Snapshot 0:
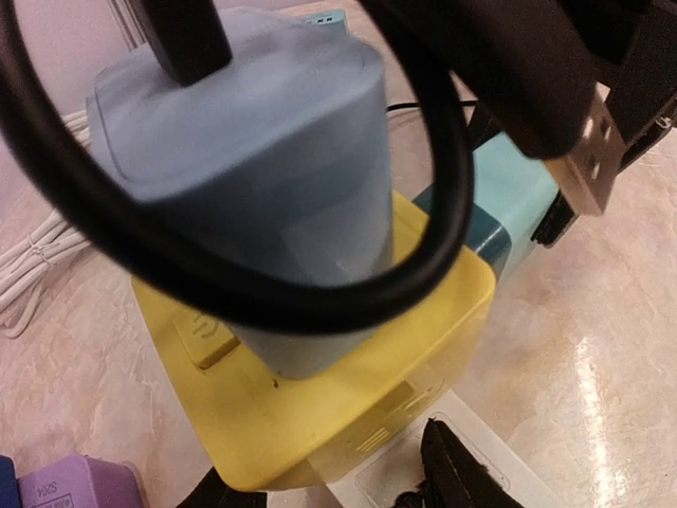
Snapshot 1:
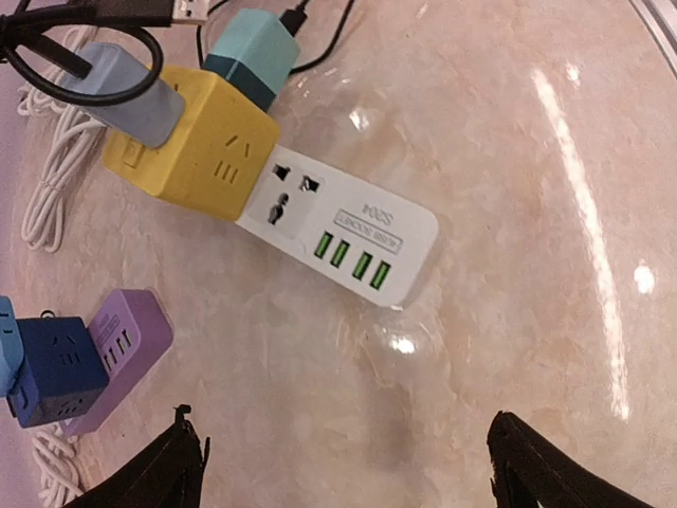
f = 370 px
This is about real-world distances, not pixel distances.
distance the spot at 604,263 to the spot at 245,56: 204 millimetres
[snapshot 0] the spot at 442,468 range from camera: 74 millimetres
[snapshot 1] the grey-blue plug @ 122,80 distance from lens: 107 millimetres
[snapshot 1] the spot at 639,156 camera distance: 156 millimetres
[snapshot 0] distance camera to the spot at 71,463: 109 millimetres
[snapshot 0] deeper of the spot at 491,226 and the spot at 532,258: The spot at 532,258
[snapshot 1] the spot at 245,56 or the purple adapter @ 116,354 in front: The spot at 245,56
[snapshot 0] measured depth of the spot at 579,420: 116 millimetres
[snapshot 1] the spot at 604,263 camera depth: 158 millimetres
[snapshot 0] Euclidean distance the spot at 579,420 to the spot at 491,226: 99 millimetres
